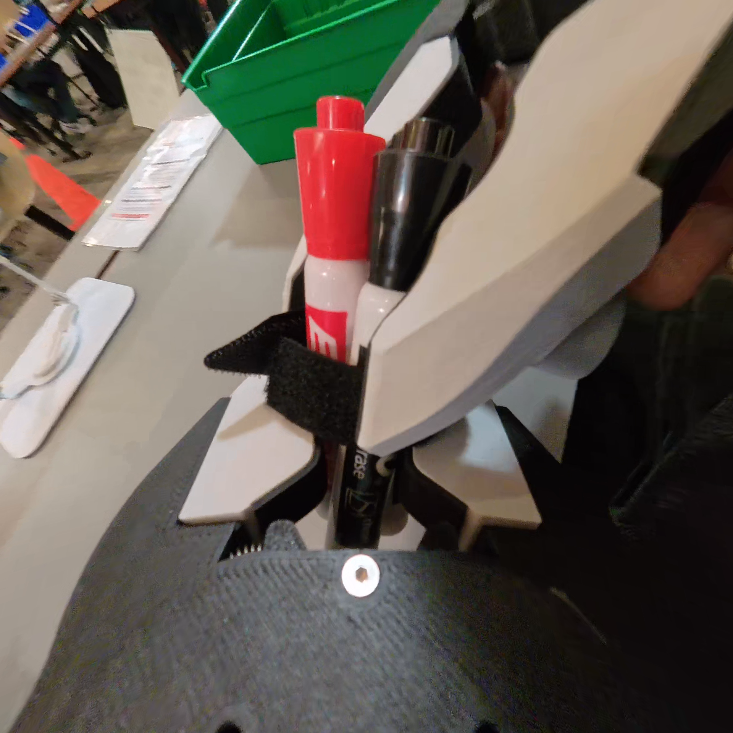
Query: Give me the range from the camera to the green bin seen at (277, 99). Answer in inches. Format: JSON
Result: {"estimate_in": 12.2}
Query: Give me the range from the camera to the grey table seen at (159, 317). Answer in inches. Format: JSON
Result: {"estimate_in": 13.9}
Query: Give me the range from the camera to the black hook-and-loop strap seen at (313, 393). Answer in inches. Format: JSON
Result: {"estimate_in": 2.9}
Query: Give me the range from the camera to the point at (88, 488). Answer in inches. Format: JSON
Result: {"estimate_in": 11.3}
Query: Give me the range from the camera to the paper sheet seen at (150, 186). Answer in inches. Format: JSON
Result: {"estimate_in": 19.7}
